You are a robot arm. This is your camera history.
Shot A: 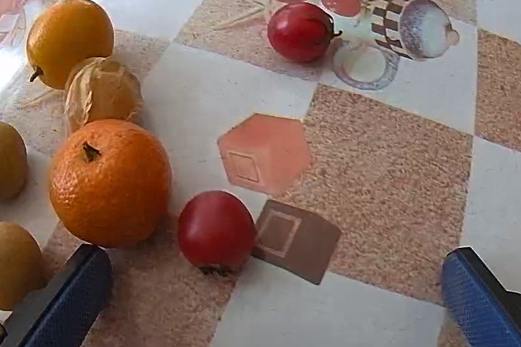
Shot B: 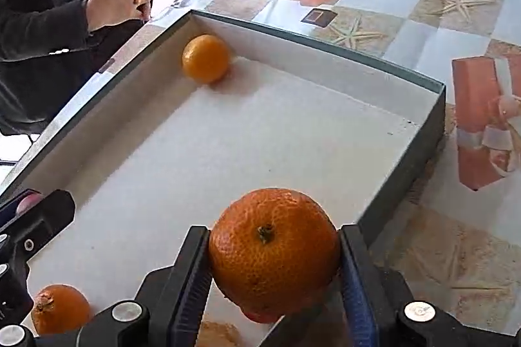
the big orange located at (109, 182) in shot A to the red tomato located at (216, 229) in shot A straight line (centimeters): 3
